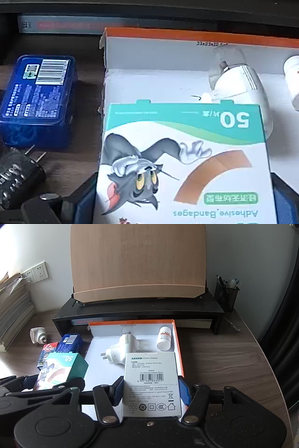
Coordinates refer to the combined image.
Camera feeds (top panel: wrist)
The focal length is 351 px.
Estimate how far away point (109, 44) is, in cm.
33.1
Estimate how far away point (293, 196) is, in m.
0.114
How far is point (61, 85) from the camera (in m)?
0.283
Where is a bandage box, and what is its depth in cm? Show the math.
Location: (187, 188)
Edges: (97, 195), (271, 192)
Size in the image = sqrt((271 - 97)**2 + (195 - 192)**2) = 174 px
Real size ~ 6.5 cm
Depth = focal length * real size / size in the image = 351 * 6.5 / 174 = 13.1 cm
